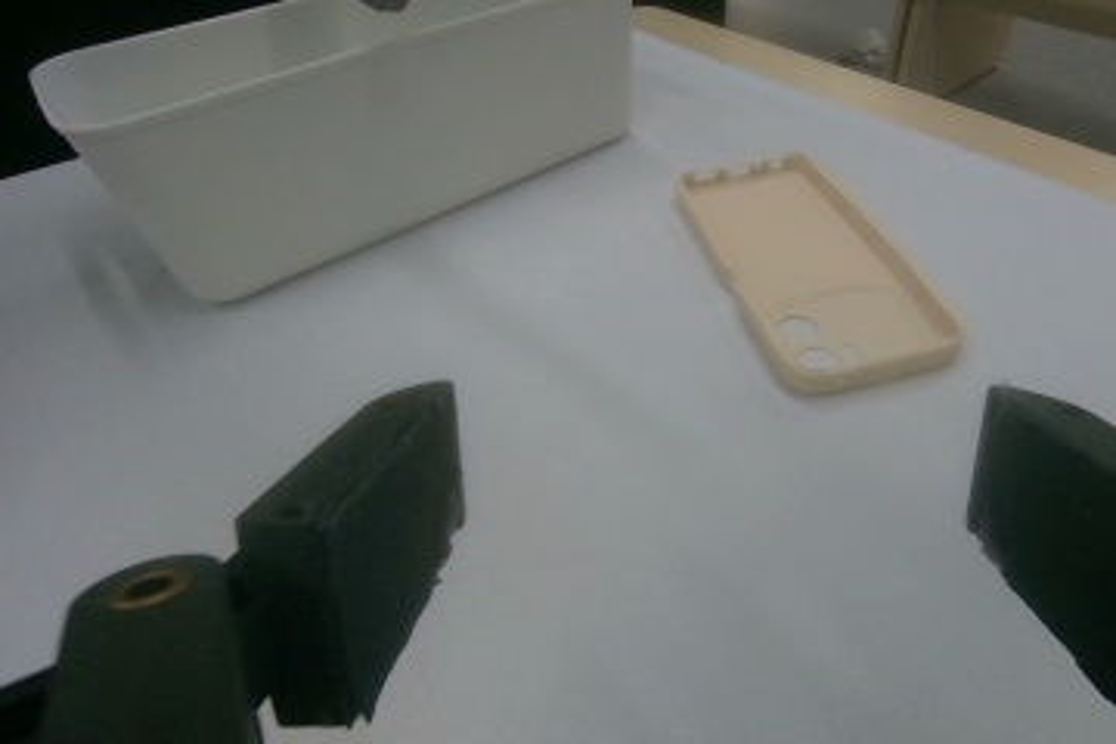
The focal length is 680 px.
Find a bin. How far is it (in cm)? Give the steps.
Pixel: (351, 116)
Edge pixels: (109, 185), (631, 62)
Size in pixels = sqrt((631 - 109)**2 + (185 - 62)**2) = 536 px
True size ~ 26.0 cm
Depth = focal length * true size / size in pixels = 680 * 26.0 / 536 = 33.0 cm
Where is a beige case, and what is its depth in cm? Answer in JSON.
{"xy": [819, 271], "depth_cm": 32.6}
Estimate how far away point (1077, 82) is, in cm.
200.2
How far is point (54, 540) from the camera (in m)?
0.24
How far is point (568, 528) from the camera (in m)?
0.23
